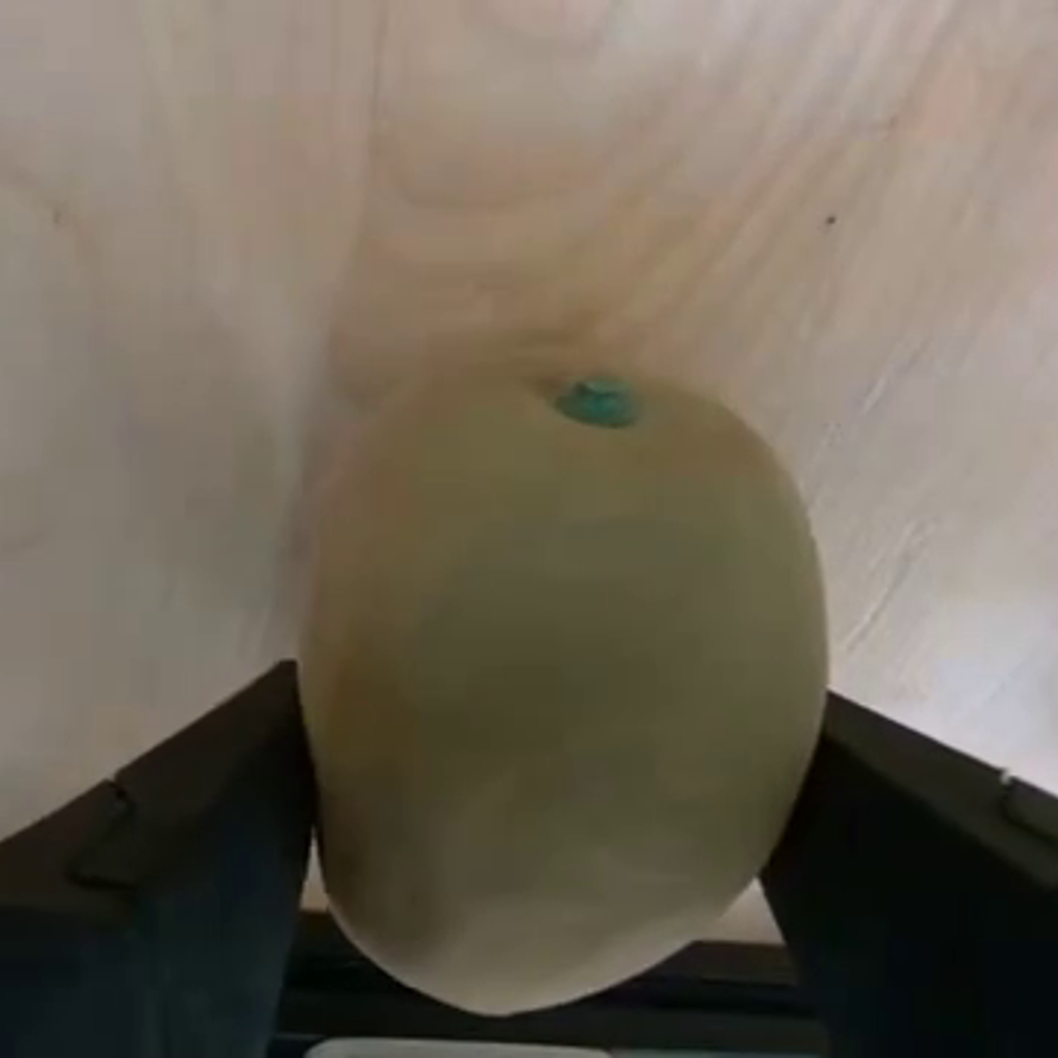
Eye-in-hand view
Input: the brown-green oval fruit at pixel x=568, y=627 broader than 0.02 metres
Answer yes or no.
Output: yes
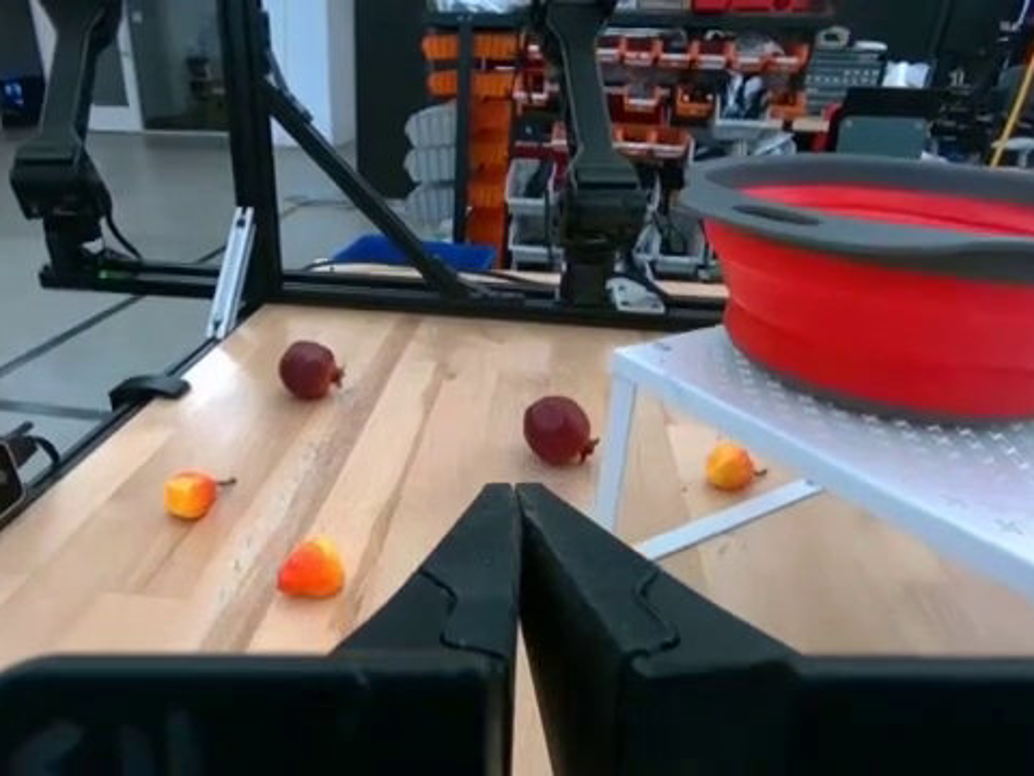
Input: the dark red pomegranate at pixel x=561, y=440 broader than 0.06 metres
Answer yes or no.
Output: no
